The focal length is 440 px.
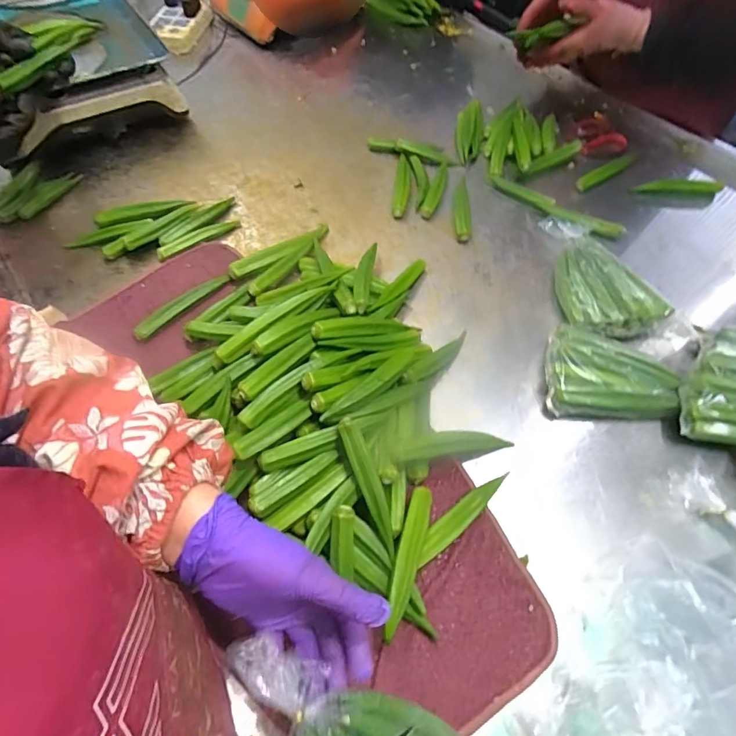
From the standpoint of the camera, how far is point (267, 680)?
0.943 feet

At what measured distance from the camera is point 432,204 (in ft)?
2.30

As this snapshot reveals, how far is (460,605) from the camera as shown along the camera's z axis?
423 mm

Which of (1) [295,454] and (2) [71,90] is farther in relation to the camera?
(2) [71,90]

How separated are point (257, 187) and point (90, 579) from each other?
67.4 cm

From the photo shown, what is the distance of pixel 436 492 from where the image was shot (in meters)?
0.47

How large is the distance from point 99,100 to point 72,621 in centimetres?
79.8

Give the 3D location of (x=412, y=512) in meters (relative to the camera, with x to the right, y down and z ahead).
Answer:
(0.045, 0.145, 0.442)

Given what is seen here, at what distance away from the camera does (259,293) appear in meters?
0.58

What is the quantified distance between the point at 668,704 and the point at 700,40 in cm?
92.6

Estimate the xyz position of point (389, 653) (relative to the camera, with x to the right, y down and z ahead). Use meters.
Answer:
(0.020, 0.259, 0.400)

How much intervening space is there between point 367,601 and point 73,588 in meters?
0.16

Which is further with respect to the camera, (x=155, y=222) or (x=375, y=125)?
(x=375, y=125)

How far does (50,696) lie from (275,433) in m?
0.28

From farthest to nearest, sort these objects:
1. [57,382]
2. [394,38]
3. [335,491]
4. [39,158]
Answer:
[394,38] → [39,158] → [335,491] → [57,382]

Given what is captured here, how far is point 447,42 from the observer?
990 mm

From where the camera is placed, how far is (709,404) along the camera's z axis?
47.3cm

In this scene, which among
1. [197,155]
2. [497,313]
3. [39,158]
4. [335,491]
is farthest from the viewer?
[197,155]

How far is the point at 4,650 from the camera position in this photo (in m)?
0.15

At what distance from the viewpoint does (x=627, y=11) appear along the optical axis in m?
0.65

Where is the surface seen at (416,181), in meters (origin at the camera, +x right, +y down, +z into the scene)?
(0.081, -0.312, 0.738)

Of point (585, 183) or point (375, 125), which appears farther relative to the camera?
point (375, 125)

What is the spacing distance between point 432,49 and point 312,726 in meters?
1.17
